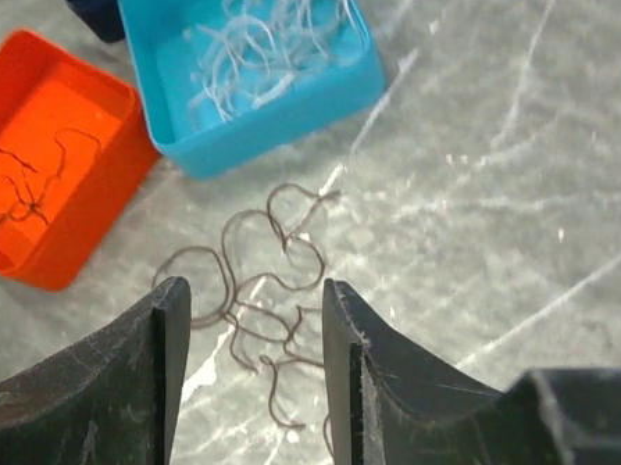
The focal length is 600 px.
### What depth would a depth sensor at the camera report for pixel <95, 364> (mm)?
Roughly 90mm.

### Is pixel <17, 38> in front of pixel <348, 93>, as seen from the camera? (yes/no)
No.

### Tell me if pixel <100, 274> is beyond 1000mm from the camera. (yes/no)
No.

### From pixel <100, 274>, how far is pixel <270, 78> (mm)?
Roughly 219mm.

